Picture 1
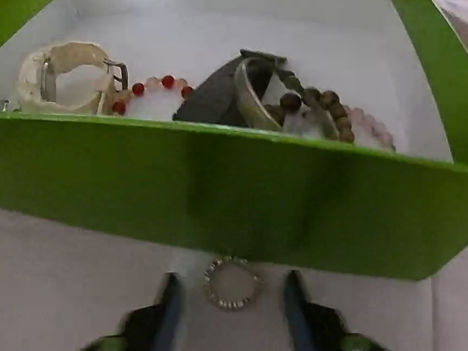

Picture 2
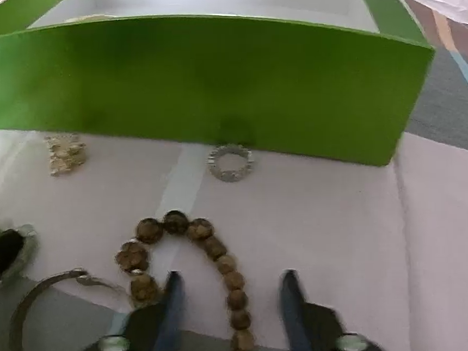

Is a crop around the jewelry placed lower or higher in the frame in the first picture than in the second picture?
lower
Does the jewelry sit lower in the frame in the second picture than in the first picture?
no
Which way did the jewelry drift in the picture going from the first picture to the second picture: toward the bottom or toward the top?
toward the top
